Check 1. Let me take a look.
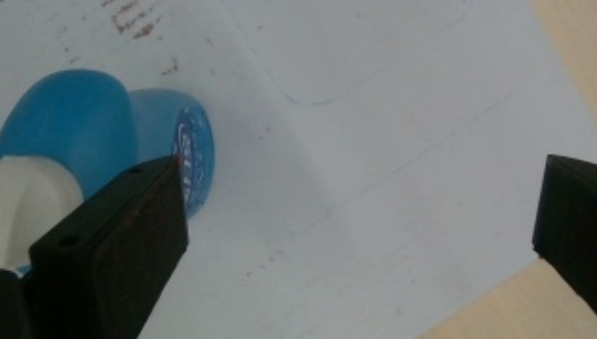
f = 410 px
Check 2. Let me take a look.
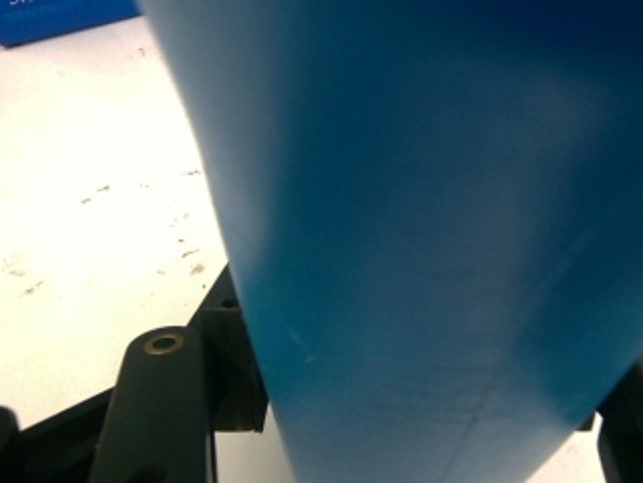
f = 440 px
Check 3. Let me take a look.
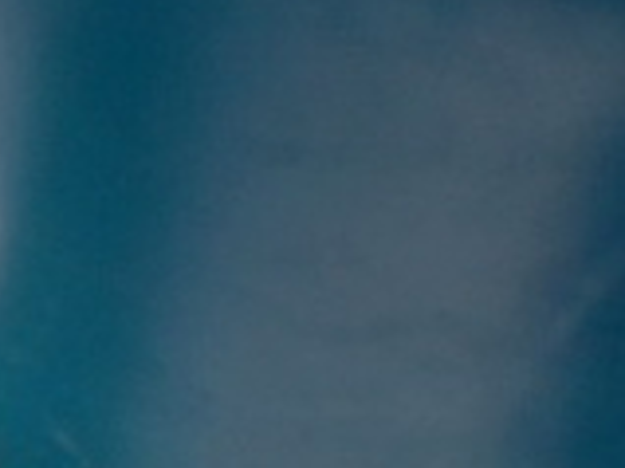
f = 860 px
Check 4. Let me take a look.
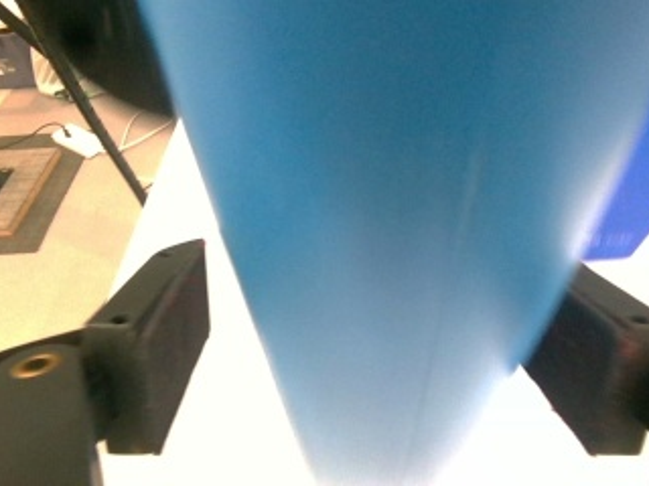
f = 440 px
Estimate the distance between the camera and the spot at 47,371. 6.4 cm.
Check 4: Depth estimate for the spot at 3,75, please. 218.9 cm.
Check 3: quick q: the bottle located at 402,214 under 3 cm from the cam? No.
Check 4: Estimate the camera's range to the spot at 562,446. 24.9 cm.
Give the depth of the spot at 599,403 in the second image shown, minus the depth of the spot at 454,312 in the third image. 2.3 cm.
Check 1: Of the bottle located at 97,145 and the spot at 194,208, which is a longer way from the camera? The spot at 194,208.
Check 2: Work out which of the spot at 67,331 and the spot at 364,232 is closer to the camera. The spot at 364,232.
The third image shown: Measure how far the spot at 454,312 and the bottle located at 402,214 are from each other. 0.7 cm.
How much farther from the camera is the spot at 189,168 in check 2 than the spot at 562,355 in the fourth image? 15.7 cm.
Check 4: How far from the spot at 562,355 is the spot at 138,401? 7.5 cm.
